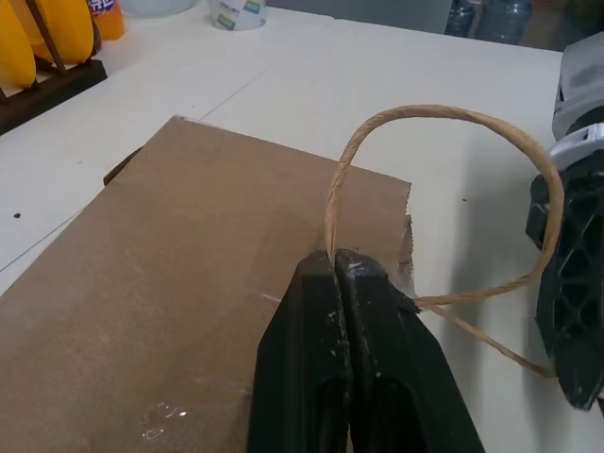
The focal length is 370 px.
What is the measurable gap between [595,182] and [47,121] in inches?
16.89

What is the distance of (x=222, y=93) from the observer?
1.308ft

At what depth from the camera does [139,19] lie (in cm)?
56.6

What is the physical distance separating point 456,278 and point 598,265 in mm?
122

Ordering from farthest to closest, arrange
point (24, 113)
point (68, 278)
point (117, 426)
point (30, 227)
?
point (24, 113) > point (30, 227) > point (68, 278) > point (117, 426)

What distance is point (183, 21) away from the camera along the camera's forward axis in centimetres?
56.2

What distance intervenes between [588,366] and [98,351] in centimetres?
13.5

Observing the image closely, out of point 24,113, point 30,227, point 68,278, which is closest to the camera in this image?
point 68,278

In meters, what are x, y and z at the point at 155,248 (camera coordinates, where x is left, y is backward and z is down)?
(0.049, -0.123, 0.007)

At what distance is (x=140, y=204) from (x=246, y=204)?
0.039 metres

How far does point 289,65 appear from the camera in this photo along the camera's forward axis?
0.450 m

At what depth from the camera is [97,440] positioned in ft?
0.300

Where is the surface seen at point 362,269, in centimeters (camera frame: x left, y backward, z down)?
(-1.3, -7.8, 0.9)

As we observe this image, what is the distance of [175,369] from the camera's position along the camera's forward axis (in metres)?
0.101

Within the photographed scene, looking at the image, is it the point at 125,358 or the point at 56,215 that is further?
the point at 56,215

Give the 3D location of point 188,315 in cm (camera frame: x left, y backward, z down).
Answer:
(3.4, -11.1, 2.6)

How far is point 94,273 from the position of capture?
0.385ft

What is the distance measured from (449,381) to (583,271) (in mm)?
78

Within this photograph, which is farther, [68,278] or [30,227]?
[30,227]

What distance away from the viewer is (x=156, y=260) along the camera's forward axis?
0.122 metres

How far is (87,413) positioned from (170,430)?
0.073 feet

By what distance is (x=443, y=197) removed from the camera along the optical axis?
275 mm

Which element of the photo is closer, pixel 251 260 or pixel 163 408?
pixel 163 408
